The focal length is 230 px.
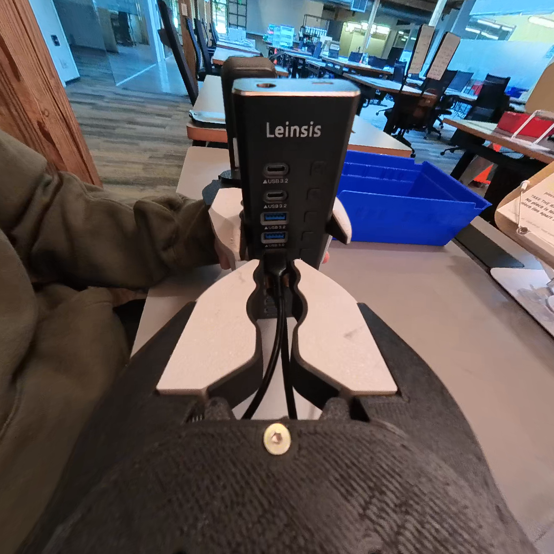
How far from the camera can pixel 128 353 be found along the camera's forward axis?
0.260 meters

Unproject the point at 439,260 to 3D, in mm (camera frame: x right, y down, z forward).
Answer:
(311, -31, 445)

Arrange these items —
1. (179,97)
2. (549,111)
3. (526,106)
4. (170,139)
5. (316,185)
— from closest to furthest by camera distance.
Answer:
1. (316,185)
2. (549,111)
3. (526,106)
4. (170,139)
5. (179,97)

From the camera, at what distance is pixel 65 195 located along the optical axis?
26.5 cm

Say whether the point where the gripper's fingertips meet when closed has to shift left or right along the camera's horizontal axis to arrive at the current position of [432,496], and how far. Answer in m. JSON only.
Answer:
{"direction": "right", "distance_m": 0.028}

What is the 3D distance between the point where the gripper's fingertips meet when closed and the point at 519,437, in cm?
31.7

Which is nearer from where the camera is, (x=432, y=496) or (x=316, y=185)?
(x=432, y=496)

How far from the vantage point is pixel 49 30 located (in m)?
3.246

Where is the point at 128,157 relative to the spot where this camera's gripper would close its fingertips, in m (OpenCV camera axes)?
(-1.407, -1.126, 2.058)

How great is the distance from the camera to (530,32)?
4.179 metres

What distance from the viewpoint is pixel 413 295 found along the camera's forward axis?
0.368m

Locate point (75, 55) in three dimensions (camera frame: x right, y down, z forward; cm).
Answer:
(-346.0, -381.3, 399.6)

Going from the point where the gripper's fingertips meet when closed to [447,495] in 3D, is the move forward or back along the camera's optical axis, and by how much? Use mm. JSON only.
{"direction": "back", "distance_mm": 102}

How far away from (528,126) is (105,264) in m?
2.427

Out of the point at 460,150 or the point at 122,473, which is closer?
the point at 122,473

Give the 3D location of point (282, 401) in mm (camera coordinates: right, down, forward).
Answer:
(5, 124, 232)

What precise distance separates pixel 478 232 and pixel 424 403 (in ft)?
2.199

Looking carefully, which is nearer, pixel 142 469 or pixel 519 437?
pixel 142 469

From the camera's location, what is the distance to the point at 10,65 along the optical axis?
1.611ft

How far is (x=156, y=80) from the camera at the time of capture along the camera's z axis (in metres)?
4.418

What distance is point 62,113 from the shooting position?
0.631 meters

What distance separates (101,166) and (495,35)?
7.374 m

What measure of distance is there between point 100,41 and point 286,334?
6217 millimetres

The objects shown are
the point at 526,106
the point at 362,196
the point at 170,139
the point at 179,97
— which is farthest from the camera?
the point at 179,97

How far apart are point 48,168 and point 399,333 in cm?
89.8

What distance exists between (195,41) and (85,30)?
2.445 metres

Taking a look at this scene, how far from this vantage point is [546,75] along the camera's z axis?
4.343 ft
